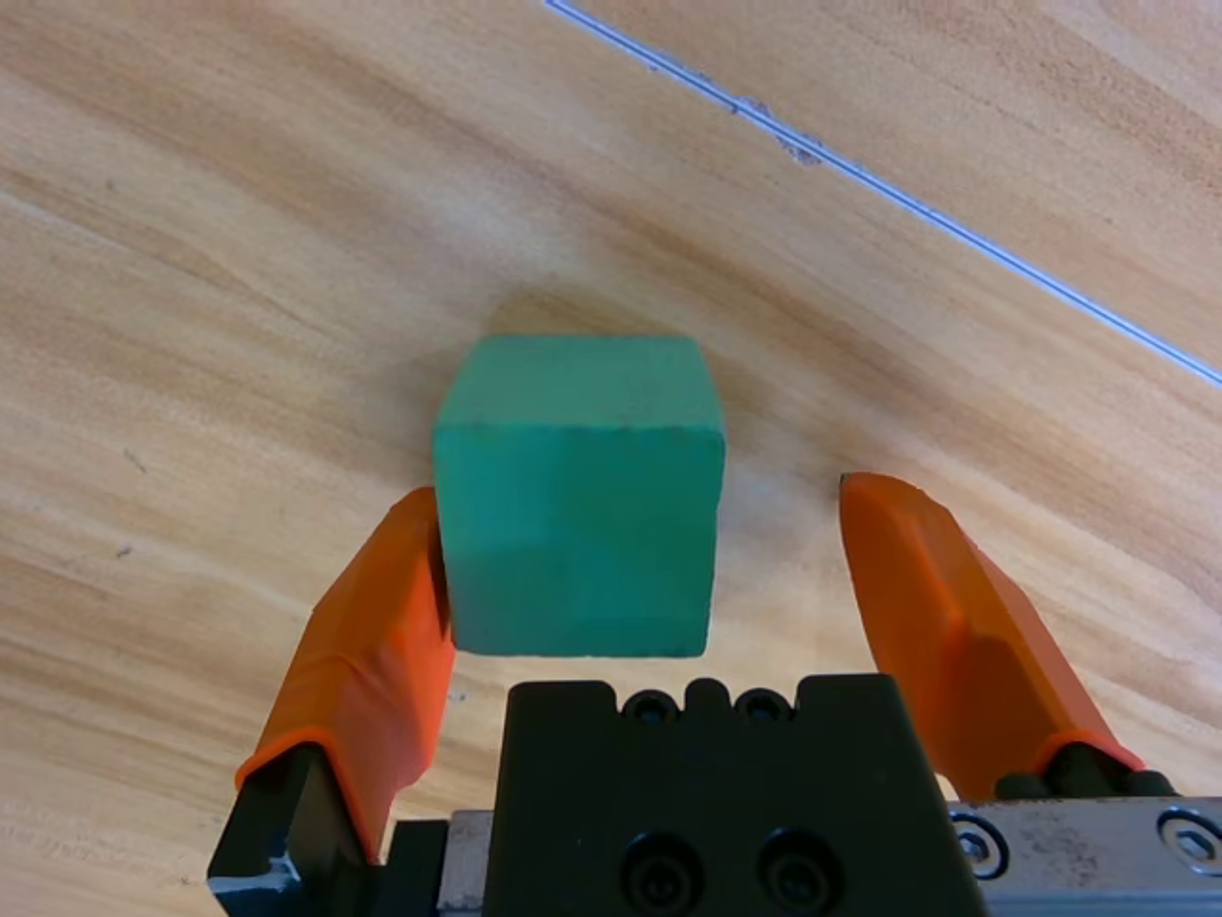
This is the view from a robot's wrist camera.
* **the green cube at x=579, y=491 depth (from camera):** 10.6 cm
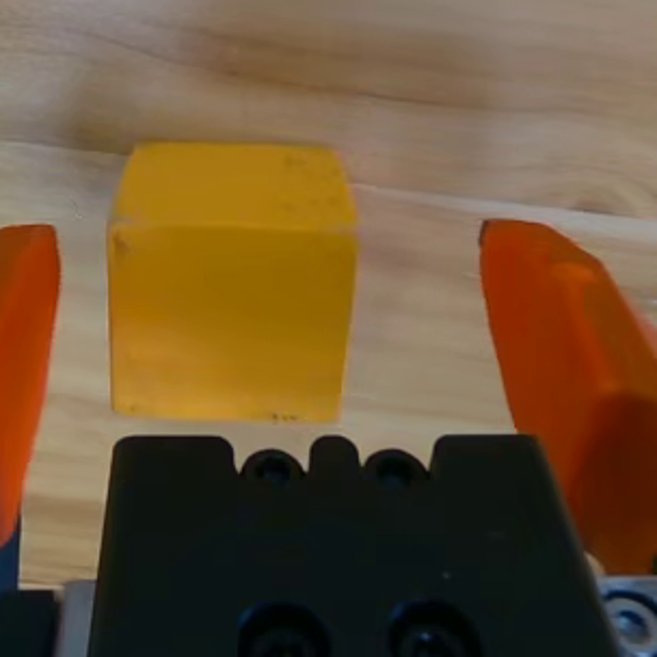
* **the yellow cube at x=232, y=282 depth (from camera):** 13.2 cm
